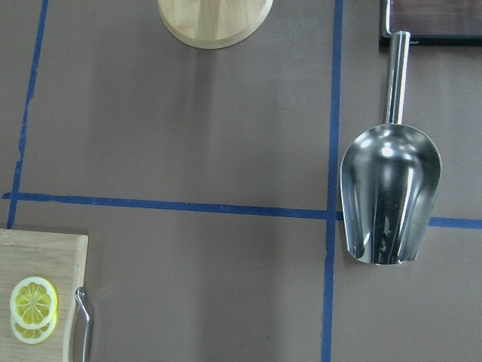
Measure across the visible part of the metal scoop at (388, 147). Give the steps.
Real size ≈ 8.4 cm
Edge pixels: (354, 140), (439, 159)
Apparent size = √((439 − 354)² + (159 − 140)²) = 87 px
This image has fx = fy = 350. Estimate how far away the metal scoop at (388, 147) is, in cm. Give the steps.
Depth = focal length × real size / apparent size = 350 × 8.4 / 87 = 33.8 cm
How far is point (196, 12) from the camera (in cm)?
44.0
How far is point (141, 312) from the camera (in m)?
0.409
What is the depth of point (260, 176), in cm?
41.2
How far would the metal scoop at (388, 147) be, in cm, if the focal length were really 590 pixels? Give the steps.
Depth = focal length × real size / apparent size = 590 × 8.4 / 87 = 57.0 cm
